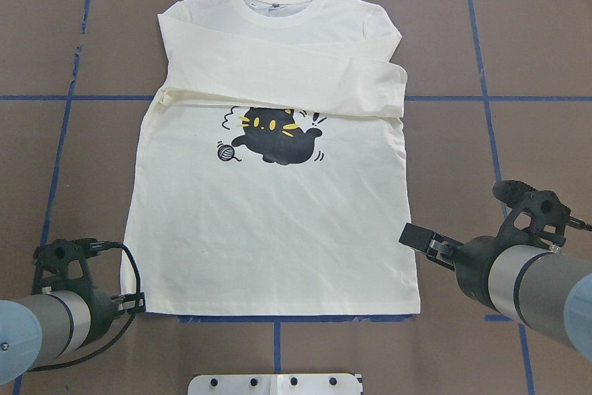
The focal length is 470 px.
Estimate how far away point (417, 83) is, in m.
0.91
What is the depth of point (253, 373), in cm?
72.0
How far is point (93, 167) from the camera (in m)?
0.84
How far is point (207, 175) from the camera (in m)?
0.84
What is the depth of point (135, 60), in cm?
93.0
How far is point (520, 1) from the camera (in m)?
0.98
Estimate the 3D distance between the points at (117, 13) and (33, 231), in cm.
46.0
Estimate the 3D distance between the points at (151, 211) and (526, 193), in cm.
59.6
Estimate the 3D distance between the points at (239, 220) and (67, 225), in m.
0.30
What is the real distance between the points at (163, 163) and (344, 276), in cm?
38.0
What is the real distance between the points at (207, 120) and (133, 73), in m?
0.18
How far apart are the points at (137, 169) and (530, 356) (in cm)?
72.9
